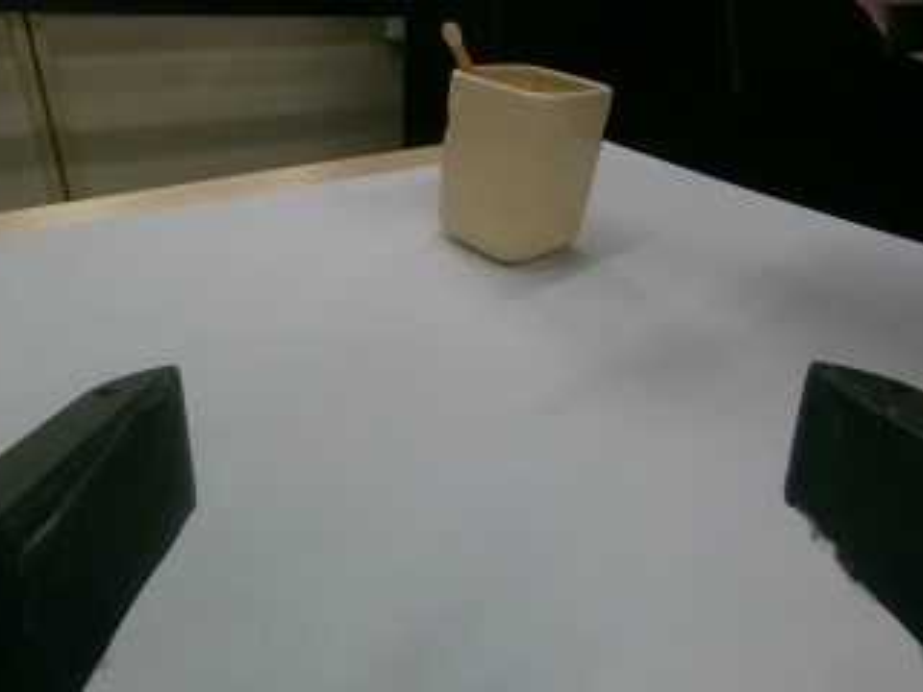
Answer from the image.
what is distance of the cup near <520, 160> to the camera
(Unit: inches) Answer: About 14.7 inches.
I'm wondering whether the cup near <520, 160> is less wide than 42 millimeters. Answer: no
